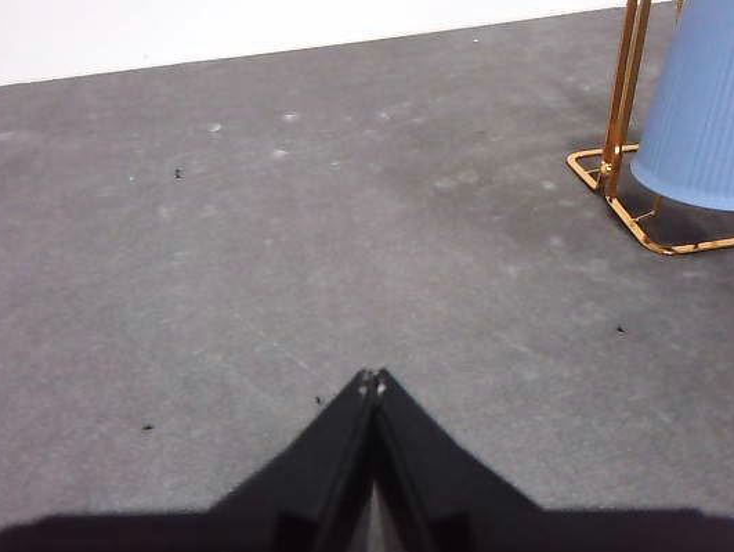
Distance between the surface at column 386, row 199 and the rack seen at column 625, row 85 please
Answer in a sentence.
Going straight from the surface at column 386, row 199 to the rack seen at column 625, row 85 covers 15.6 cm.
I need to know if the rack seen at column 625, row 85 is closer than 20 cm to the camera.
No
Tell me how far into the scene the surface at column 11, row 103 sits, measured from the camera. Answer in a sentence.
The distance between the lens and the surface at column 11, row 103 is 60.0 cm.
